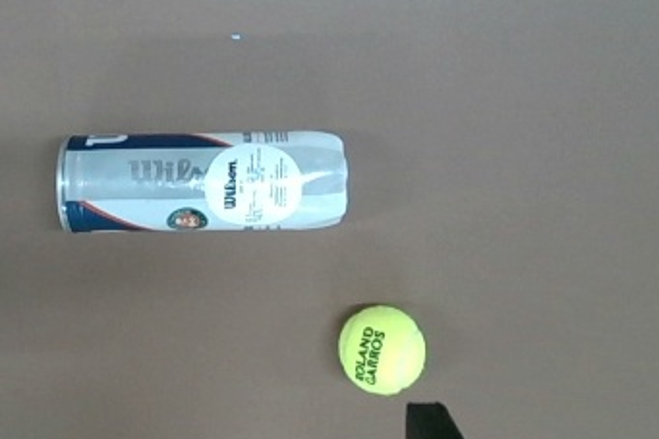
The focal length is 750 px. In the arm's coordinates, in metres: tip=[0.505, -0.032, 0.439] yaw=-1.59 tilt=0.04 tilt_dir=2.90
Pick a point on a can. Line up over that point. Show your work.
Can: at (203, 182)
Where the gripper would land: (220, 144)
Gap right in the picture ≈ -0.012 m
Gap up in the picture ≈ -0.026 m
Picture right, in the arm's axes = (cos(yaw), sin(yaw)) = (cos(-1.59), sin(-1.59)) = (-0.019, -1.000)
Picture up, in the arm's axes = (-sin(yaw), cos(yaw)) = (1.000, -0.019)
Move = gap right * picture right + gap up * picture up = -0.012 * (-0.019, -1.000) + (-0.026) * (1.000, -0.019) = (-0.026, 0.012) m
Target = tip + move = (0.505, -0.032) + (-0.026, 0.012) = (0.479, -0.020) m
Length of the move = sqrt((-0.026)^2 + 0.012^2) = 0.029 m
Lined up to begin with (within 0.02 m)? 0.029 >= 0.02, so no
